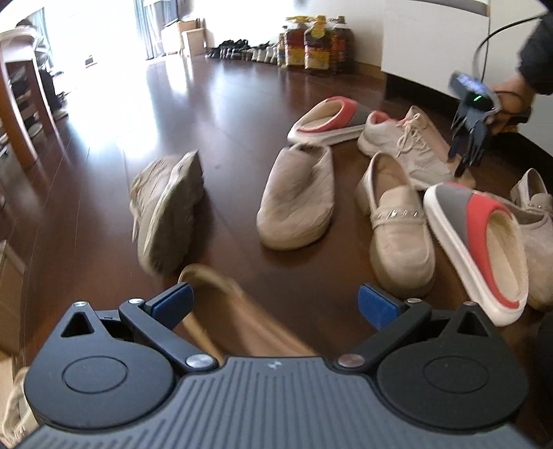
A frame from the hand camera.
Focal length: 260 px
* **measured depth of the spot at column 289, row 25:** 44 inches
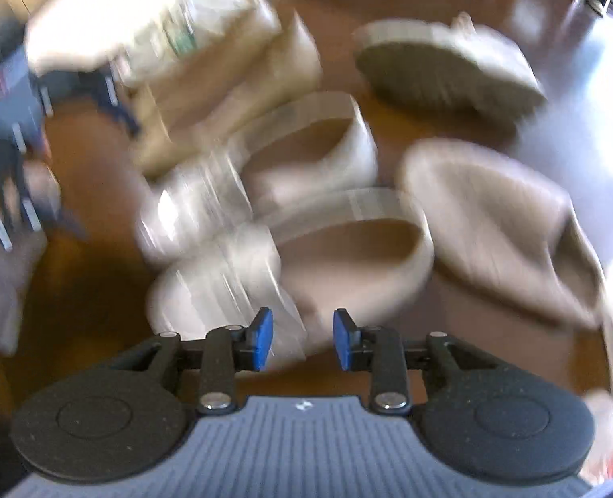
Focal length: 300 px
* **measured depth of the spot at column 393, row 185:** 10 inches
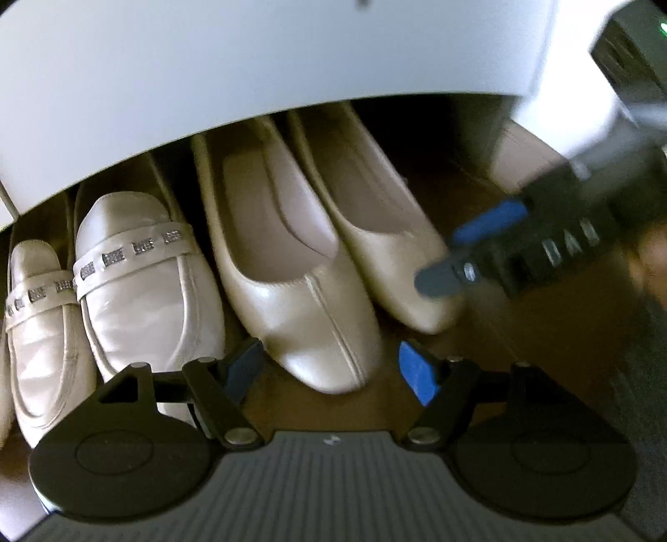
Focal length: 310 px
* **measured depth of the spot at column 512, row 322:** 9 inches
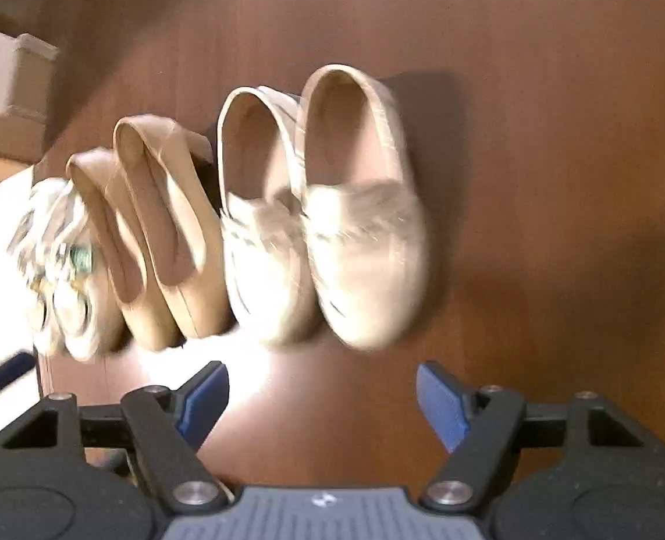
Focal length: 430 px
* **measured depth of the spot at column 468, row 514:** 2 inches
